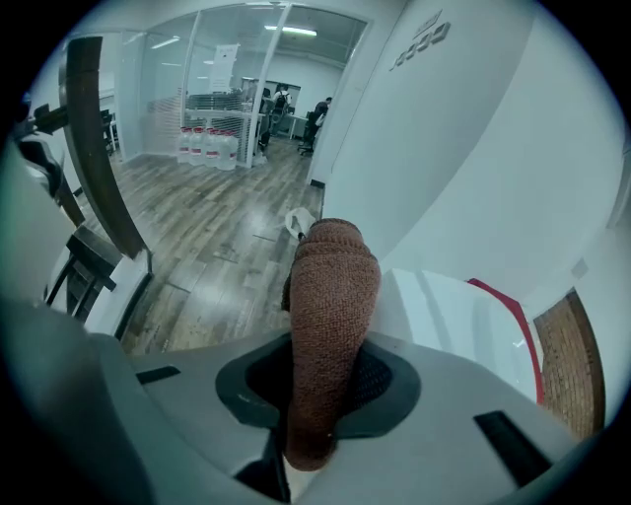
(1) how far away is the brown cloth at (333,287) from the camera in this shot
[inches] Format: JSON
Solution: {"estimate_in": 2.8}
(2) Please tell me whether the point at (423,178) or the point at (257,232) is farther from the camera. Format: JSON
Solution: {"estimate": "point at (257,232)"}
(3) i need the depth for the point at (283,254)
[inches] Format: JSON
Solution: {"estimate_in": 44.8}
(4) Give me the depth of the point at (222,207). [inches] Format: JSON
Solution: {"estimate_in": 49.0}
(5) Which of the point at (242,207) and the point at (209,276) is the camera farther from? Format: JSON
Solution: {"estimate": "point at (242,207)"}
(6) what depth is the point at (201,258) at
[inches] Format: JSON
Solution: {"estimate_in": 34.7}
